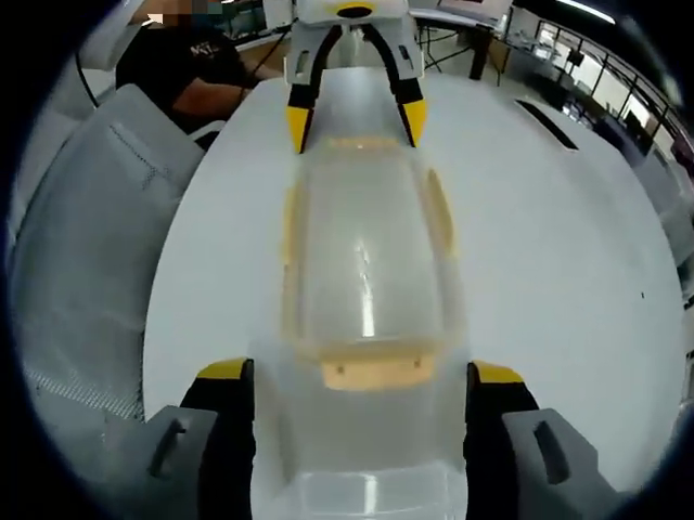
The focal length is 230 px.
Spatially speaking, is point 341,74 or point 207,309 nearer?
point 207,309

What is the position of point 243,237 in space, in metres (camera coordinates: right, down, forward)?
(-0.088, -0.020, 0.165)

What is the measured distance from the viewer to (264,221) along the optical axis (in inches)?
6.70

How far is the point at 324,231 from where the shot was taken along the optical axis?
0.535 ft

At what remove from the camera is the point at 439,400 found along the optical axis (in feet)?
0.370

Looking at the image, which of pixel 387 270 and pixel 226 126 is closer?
pixel 387 270

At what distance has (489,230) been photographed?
0.161m

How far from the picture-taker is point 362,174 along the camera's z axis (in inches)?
7.33

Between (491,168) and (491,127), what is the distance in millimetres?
106

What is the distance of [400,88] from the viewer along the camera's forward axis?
6.12 inches

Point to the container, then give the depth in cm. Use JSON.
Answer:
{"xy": [363, 249], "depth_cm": 15.6}

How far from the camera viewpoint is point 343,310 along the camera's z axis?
13.8 centimetres

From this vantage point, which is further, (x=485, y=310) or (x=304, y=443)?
(x=485, y=310)

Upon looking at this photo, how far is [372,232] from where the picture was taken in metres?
0.161

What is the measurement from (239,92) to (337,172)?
43.9 cm

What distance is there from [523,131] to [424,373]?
14.28 inches

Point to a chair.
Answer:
[87, 249]

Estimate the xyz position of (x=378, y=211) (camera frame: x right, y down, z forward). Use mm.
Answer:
(18, -39, 169)

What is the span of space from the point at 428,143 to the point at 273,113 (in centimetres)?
21.0

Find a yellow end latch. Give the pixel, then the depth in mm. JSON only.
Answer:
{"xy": [373, 371], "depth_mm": 122}
